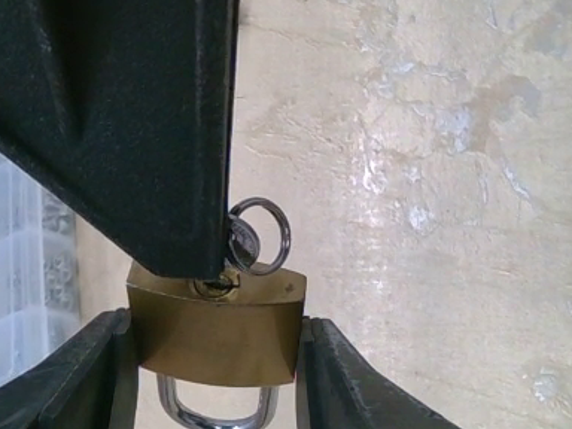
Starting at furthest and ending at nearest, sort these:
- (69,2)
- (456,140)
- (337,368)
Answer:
(456,140) > (337,368) > (69,2)

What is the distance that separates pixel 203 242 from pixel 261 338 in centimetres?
2.7

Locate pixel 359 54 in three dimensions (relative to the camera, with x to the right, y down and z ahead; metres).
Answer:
(0.038, -0.083, 0.336)

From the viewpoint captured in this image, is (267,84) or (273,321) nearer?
(273,321)

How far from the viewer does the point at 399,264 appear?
293mm

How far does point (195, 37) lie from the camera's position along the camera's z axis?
0.271ft

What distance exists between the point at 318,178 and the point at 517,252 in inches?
4.13

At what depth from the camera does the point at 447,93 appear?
0.999 feet

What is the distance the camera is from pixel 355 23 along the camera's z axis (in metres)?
0.34

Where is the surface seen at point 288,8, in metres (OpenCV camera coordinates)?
(0.001, -0.119, 0.371)

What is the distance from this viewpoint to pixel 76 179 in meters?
0.10

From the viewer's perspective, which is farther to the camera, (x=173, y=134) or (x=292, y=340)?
(x=292, y=340)

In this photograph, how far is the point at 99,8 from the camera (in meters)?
0.09

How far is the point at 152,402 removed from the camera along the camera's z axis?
0.293 feet

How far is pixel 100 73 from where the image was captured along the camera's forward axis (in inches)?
3.59

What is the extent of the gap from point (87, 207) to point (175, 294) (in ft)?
0.10

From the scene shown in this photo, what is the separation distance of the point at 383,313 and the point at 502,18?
5.76 inches

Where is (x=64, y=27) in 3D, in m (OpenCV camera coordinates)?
(-0.030, -0.026, 0.086)

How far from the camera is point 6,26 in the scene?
0.08m

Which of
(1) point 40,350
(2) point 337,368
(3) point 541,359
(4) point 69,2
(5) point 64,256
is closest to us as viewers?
(4) point 69,2

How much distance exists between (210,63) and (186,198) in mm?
27

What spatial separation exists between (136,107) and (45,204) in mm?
322

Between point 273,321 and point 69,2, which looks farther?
point 273,321
